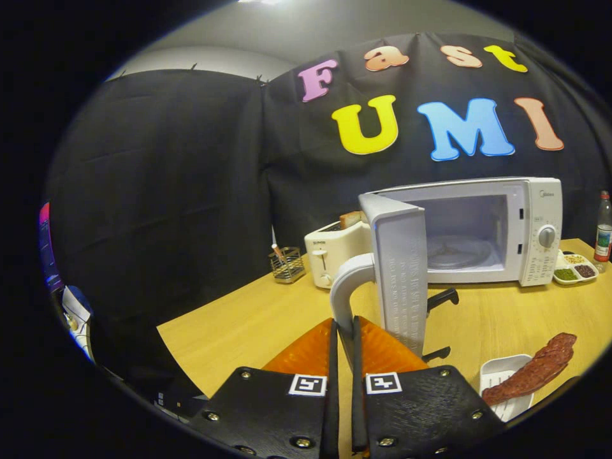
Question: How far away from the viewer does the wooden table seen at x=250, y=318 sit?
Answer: 44.6 centimeters

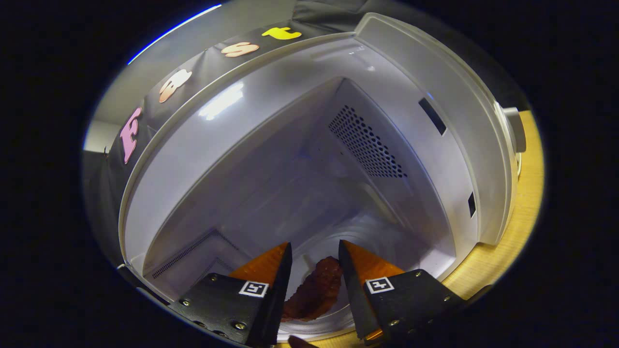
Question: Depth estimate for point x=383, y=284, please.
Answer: 5.7 centimeters

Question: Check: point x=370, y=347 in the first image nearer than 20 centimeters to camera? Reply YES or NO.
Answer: YES

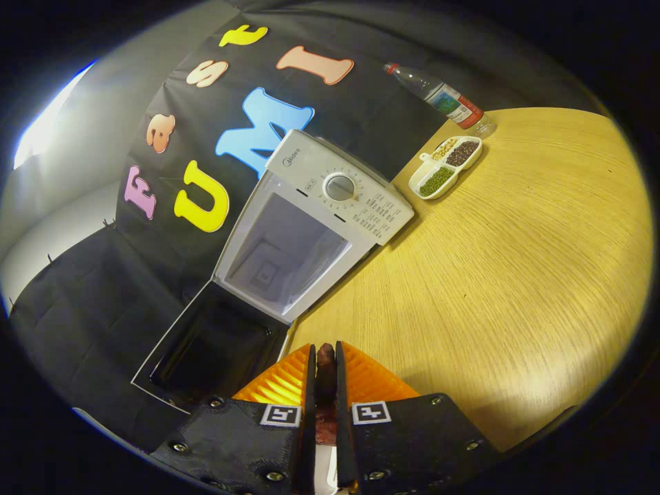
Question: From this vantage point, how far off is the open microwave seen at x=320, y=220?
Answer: 32.6 centimeters

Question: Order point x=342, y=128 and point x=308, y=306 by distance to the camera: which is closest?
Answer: Point x=308, y=306

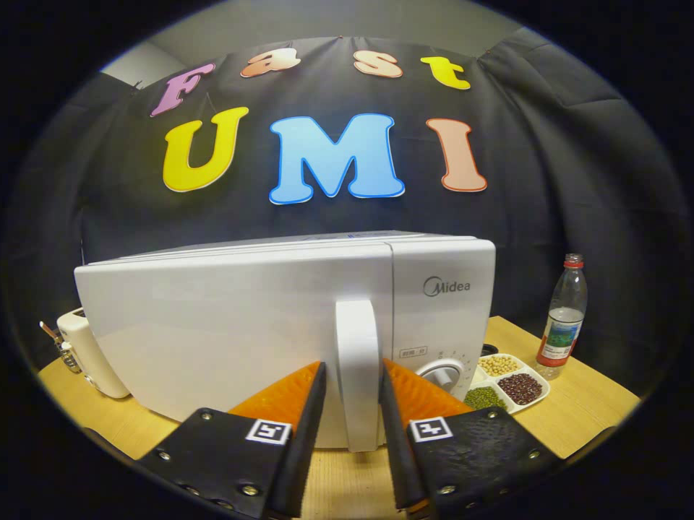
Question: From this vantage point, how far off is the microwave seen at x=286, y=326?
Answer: 12.4 centimeters

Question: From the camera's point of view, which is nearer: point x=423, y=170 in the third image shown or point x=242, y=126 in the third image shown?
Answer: Point x=423, y=170 in the third image shown

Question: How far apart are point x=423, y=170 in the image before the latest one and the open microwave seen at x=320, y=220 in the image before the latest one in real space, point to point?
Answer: 23.6 centimeters

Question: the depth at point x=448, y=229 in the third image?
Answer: 22.9 centimeters

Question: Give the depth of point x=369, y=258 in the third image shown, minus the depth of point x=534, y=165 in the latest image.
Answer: -16.6 centimeters

